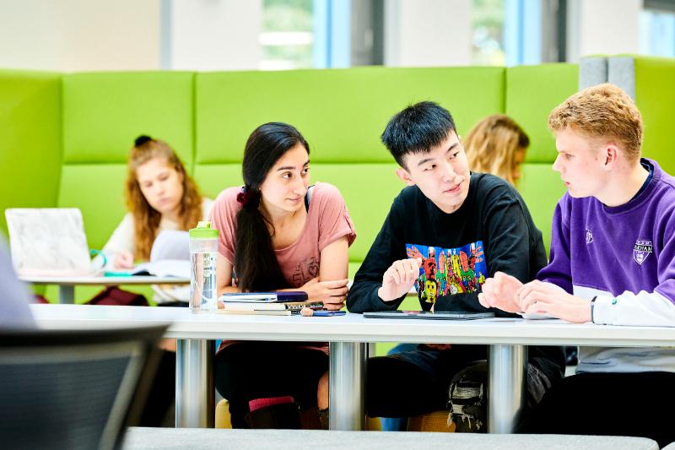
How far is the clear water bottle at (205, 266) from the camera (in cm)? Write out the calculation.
Edges: (203, 220), (203, 311)
Real size ≈ 19.3 cm
Size in the image = 311 − 220 = 91 px
Focal length ≈ 1840 px
Distance = focal length × real size / size in the image = 1840 × 19.3 / 91 = 390.2 cm
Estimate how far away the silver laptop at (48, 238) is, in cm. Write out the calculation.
Edges: (9, 243), (87, 243)
Real size ≈ 29.0 cm
Size in the image = 87 − 9 = 78 px
Distance = focal length × real size / size in the image = 1840 × 29.0 / 78 = 684.1 cm
